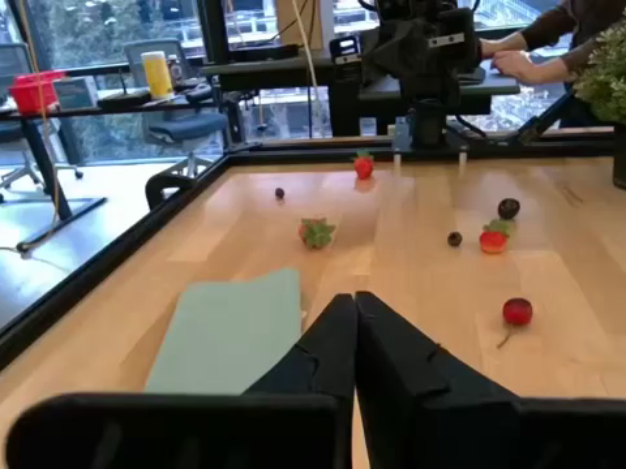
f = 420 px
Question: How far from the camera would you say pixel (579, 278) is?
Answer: 386 millimetres

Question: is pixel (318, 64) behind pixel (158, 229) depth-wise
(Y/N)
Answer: Y

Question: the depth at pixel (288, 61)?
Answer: 1055 millimetres

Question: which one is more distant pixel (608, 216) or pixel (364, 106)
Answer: pixel (364, 106)

